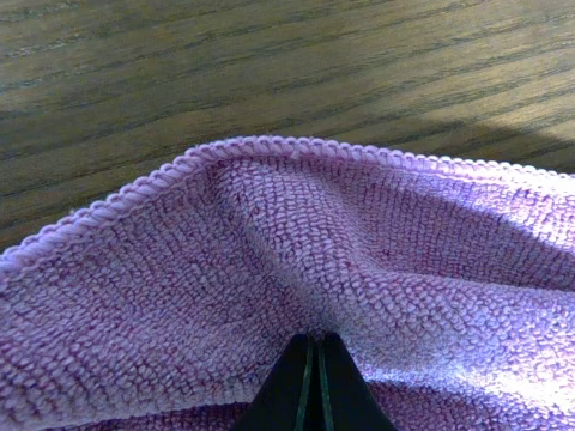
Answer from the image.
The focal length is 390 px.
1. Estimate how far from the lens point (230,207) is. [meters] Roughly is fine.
0.09 m
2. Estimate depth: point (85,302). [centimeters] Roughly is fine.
8 cm
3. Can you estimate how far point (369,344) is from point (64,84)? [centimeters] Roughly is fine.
9 cm
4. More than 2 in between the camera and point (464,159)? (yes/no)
yes
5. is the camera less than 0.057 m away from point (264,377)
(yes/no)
no
